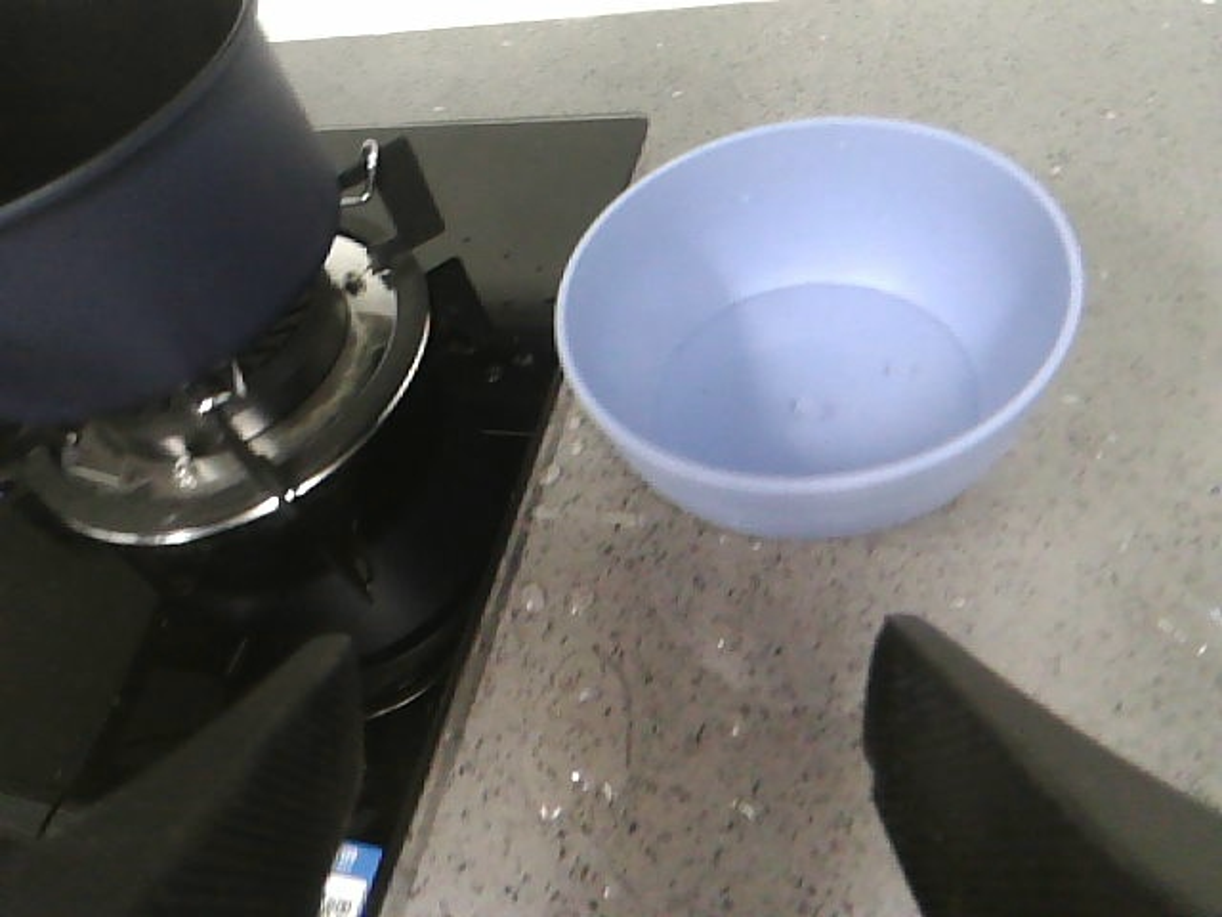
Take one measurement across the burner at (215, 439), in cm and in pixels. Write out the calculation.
Physical span ≈ 15.8 cm
Endpoints: (85, 532), (426, 291)
Apparent span = √((426 - 85)² + (532 - 291)²) = 418 px
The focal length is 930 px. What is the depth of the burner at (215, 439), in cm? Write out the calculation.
Distance from the camera = focal length × physical span / apparent span = 930 × 15.8 / 418 = 35.2 cm
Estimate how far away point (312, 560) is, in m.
0.34
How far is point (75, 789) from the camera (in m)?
0.30
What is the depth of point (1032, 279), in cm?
27.2
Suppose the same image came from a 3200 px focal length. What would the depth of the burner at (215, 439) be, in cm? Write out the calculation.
Distance from the camera = focal length × physical span / apparent span = 3200 × 15.8 / 418 = 121.0 cm
